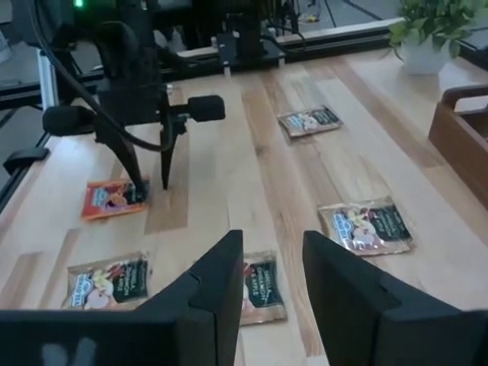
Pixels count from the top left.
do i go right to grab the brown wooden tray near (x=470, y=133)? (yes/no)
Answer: Yes.
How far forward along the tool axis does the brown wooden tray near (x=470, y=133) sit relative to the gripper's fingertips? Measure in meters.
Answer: 0.231 meters.
